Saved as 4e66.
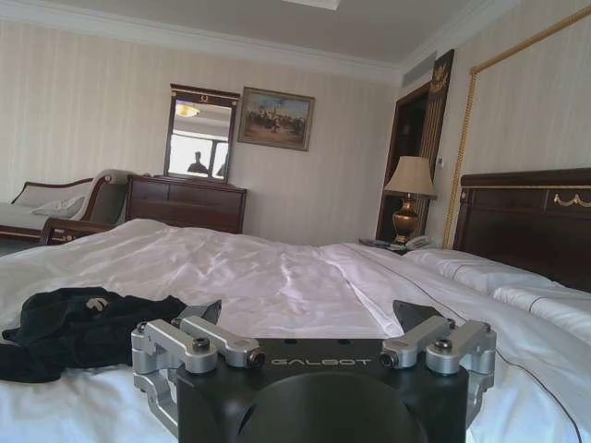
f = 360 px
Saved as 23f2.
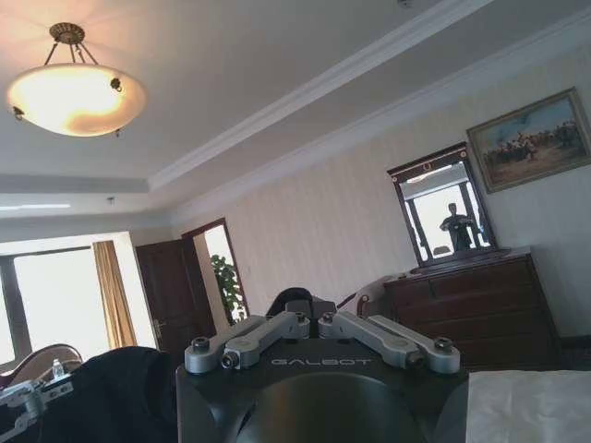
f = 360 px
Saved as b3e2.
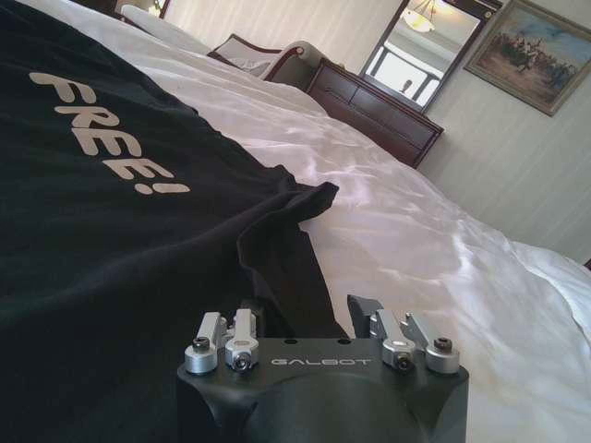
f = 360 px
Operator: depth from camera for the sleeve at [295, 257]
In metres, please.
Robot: Around 0.29 meters
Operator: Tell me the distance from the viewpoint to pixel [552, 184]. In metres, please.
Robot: Around 2.92 meters
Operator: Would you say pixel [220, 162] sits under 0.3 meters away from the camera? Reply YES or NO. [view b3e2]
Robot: NO
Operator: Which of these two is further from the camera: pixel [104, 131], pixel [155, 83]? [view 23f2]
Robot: Pixel [155, 83]
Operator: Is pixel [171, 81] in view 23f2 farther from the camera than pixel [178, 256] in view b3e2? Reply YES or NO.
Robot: YES
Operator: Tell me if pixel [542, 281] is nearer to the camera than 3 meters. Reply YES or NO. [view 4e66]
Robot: YES
